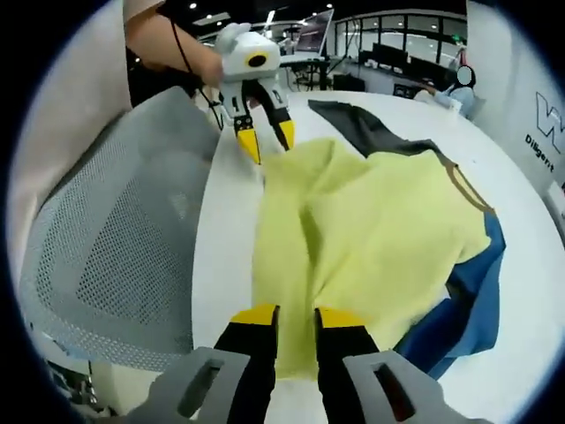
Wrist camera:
(1) From this vantage point, how far off is the point at (174, 193)? (in meters) Answer in a sentence.
Solution: Its depth is about 0.200m.
(2) is the point at (181, 160) behind the point at (350, 309) depth-wise
Yes or no?
Solution: Yes
(3) How far does the camera sit from the point at (357, 245)? (in meters) Tell me briefly.
Solution: Roughly 0.169m from the viewpoint.
(4) Find the distance between the point at (257, 196) and the camera. (in meters) Answer in a sentence.
Solution: It's roughly 0.227m from the lens.
(5) How far away from the viewer does the point at (387, 221) sit? (in meters) Tell me briefly.
Solution: Roughly 0.184m from the viewpoint.
(6) the depth at the point at (258, 79)? (in meters) Answer in a sentence.
Solution: The depth is 0.207m.
(7) Distance of the point at (181, 160) relative to the point at (357, 245)? (in meters) Tell me briefly.
Solution: approx 0.260m
